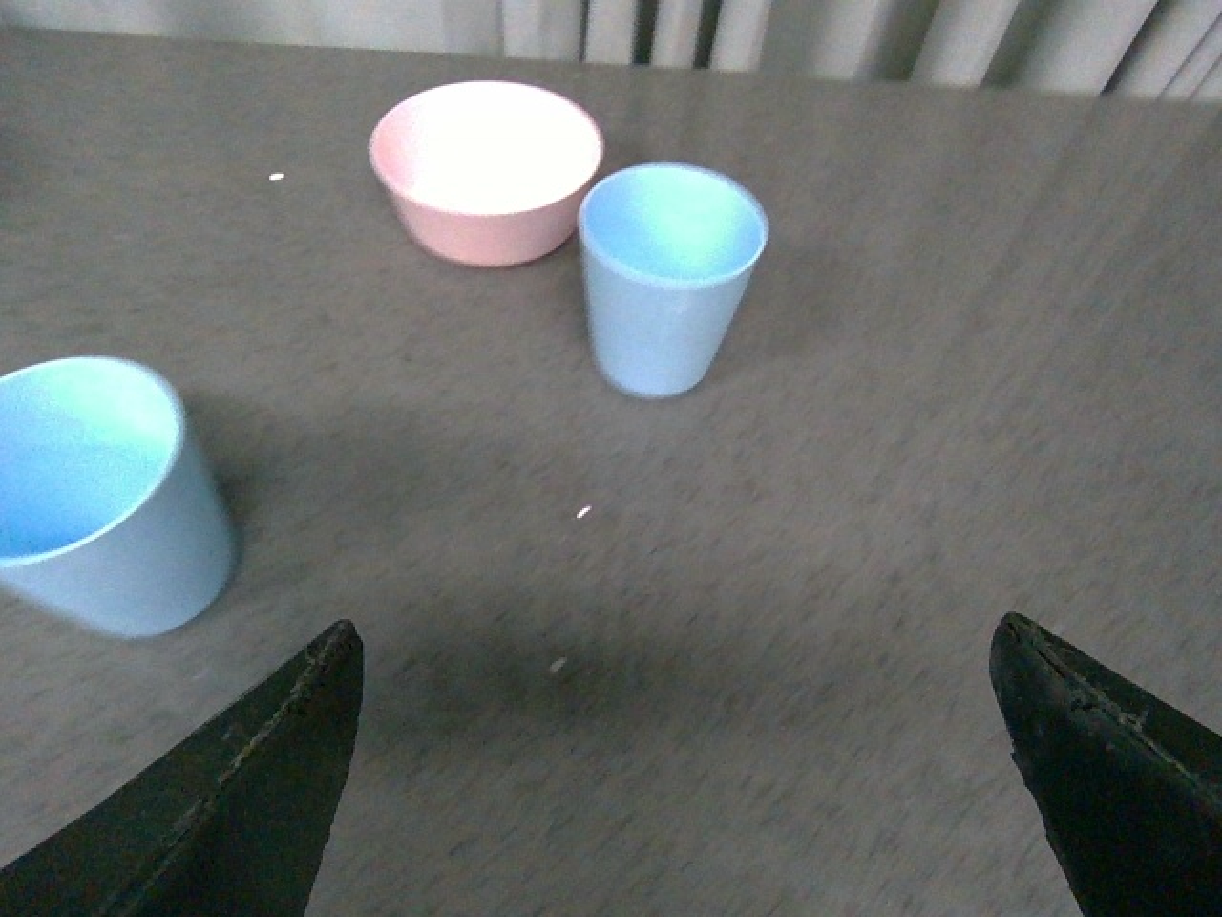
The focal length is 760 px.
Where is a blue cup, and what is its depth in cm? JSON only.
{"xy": [673, 230], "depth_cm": 34.6}
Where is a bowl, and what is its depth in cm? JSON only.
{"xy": [485, 163], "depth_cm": 44.1}
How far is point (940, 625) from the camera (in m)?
0.300
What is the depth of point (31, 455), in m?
0.254
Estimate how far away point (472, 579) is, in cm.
29.9
